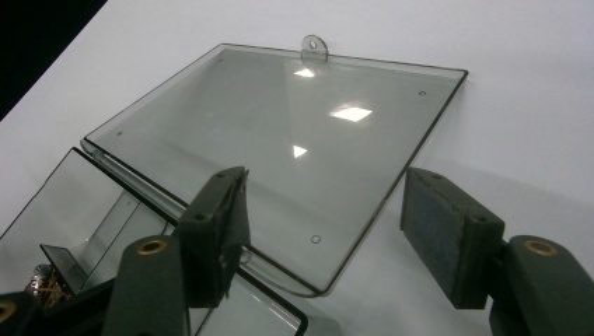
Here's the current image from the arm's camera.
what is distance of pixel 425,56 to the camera That's 6.5 inches.
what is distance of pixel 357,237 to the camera That's 5.3 inches.
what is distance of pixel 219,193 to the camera That's 3.2 inches.
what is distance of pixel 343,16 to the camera That's 8.2 inches.
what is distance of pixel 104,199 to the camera That's 8.2 inches.
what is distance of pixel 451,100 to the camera That's 5.8 inches.
